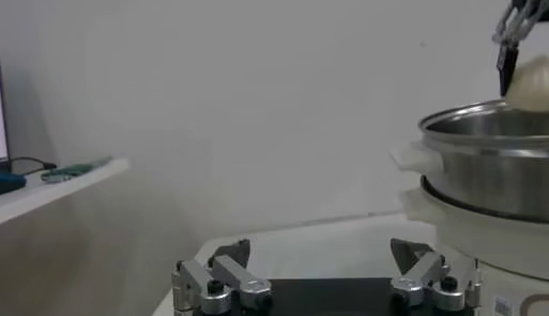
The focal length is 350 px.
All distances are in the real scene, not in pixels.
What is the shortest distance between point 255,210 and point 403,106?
37.2 centimetres

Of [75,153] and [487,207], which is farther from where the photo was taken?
[75,153]

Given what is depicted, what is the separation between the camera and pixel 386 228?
0.648 meters

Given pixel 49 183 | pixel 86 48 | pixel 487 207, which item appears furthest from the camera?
pixel 86 48

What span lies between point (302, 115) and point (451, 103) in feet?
0.944

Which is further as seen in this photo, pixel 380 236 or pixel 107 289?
pixel 107 289

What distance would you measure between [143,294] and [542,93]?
861mm

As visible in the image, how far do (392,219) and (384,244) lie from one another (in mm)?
109

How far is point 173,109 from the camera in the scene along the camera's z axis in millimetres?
741

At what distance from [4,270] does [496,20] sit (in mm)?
1196

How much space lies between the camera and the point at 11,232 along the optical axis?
85.5 centimetres

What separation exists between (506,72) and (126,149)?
70.2cm

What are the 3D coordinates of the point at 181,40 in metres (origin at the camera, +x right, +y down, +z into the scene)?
(-0.181, -0.230, 0.710)

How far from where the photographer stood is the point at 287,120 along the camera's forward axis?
71.1 centimetres

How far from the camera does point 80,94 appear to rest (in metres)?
0.764

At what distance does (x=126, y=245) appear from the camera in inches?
32.37

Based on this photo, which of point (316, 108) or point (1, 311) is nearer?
point (316, 108)

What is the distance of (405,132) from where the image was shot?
0.681 meters

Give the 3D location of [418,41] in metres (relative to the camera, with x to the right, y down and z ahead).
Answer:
(0.270, -0.217, 0.642)

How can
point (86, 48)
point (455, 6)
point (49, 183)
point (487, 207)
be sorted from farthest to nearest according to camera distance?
1. point (86, 48)
2. point (455, 6)
3. point (49, 183)
4. point (487, 207)

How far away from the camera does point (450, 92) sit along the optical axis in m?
0.652

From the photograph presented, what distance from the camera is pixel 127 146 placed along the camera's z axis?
2.533ft

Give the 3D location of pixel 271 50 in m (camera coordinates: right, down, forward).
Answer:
(-0.005, -0.206, 0.688)
